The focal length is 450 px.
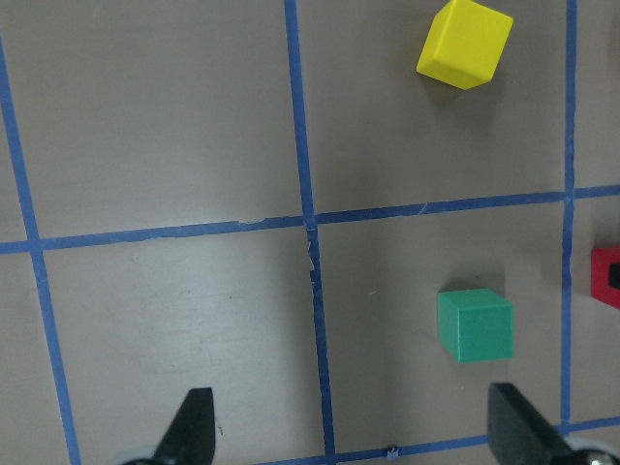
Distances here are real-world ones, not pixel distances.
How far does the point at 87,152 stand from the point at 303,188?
0.184 metres

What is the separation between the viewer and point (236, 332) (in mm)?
412

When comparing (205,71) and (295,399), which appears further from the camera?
(295,399)

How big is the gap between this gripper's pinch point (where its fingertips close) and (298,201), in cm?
25.3

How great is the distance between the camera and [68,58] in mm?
363

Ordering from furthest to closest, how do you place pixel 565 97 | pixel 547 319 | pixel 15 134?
pixel 547 319 → pixel 565 97 → pixel 15 134

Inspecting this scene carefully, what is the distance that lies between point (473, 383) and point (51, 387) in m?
0.395

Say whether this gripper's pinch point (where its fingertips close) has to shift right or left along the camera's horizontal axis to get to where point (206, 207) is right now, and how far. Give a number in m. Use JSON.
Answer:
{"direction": "left", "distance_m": 0.105}

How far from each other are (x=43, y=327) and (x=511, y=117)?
456 millimetres

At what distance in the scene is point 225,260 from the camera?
40.0 centimetres

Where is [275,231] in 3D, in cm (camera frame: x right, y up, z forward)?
(-3.3, 0.3, 39.9)

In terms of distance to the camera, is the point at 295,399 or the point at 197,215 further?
the point at 295,399

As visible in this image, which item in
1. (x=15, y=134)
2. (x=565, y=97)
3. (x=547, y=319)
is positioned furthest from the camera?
(x=547, y=319)

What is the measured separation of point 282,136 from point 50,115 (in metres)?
0.191

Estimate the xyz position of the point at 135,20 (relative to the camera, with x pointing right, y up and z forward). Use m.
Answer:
(-0.143, 0.173, 0.362)

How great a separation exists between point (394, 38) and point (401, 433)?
1.206 feet

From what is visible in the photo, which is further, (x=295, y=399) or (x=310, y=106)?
(x=295, y=399)

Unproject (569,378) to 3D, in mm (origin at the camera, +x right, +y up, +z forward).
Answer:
(255, -143, 446)

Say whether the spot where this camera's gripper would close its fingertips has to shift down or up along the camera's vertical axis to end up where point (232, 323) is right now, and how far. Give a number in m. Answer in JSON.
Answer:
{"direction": "down", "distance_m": 0.024}

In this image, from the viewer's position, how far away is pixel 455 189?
40.6cm

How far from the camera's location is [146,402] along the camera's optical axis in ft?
1.366

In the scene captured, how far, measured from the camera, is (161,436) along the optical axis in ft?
1.388

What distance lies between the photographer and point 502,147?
40.3 cm

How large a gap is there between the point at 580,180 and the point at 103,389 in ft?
1.572

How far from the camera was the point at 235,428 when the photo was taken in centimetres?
42.7

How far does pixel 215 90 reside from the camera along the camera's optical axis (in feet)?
1.234

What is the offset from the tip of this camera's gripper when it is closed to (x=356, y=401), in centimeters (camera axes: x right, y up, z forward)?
(2.9, -10.3, 27.2)
